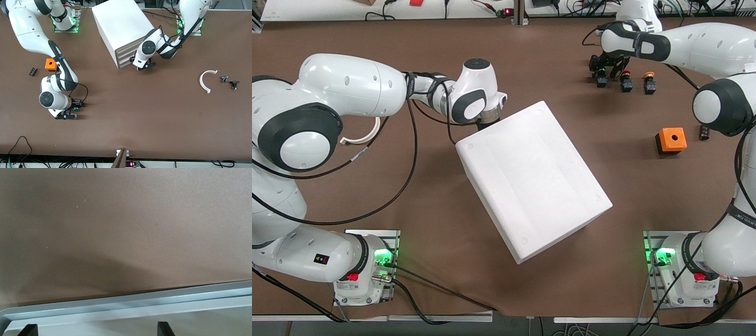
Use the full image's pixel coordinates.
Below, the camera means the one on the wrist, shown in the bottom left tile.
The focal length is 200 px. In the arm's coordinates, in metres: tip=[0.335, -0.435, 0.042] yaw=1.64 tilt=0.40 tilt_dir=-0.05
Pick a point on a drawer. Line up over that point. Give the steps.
Drawer: at (126, 306)
Where the gripper would land: (104, 289)
Offset right in the image ≈ 0.023 m
Offset up in the image ≈ -0.007 m
Image right, in the arm's axes = (cos(yaw), sin(yaw)) = (cos(1.64), sin(1.64)) = (-0.069, 0.998)
Image up, in the arm's axes = (-sin(yaw), cos(yaw)) = (-0.998, -0.069)
Move = offset right * image right + offset up * image up = 0.023 * (-0.069, 0.998) + (-0.007) * (-0.998, -0.069) = (0.005, 0.023) m
New position = tip + move = (0.335, -0.435) + (0.005, 0.023) = (0.340, -0.412) m
Distance to move = sqrt(0.005^2 + 0.023^2) = 0.024 m
Lined up before moving (within 0.02 m)? 0.024 >= 0.02, so no
